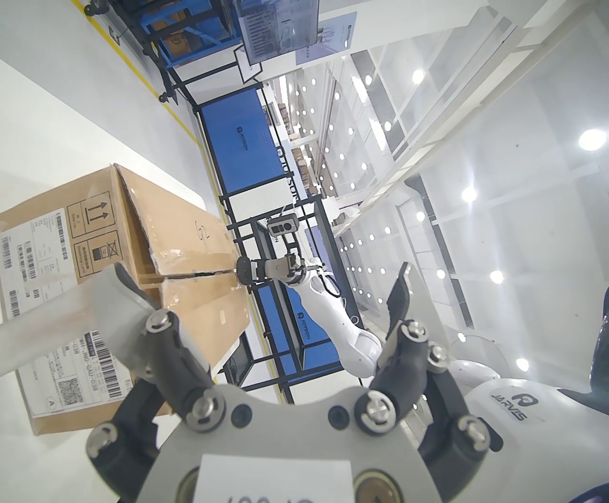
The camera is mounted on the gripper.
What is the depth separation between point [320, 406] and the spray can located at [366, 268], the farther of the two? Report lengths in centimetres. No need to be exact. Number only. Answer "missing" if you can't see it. missing
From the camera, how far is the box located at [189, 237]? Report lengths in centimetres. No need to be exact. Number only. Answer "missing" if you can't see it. 30
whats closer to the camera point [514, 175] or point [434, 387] point [434, 387]
